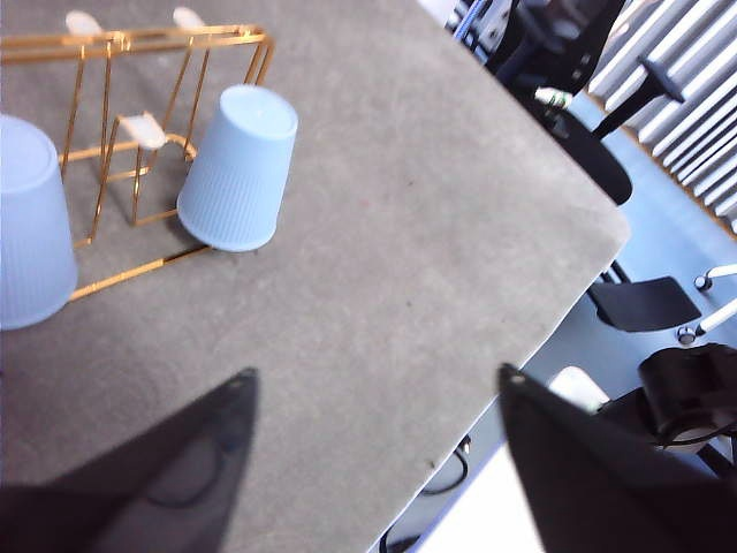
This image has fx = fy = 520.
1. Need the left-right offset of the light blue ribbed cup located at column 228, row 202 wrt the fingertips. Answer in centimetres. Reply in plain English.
That's 11.3 cm left.
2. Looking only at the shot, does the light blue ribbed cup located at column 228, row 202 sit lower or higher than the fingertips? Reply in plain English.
The light blue ribbed cup located at column 228, row 202 is higher in the shot.
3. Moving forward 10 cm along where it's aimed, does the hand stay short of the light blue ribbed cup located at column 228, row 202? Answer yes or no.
Yes
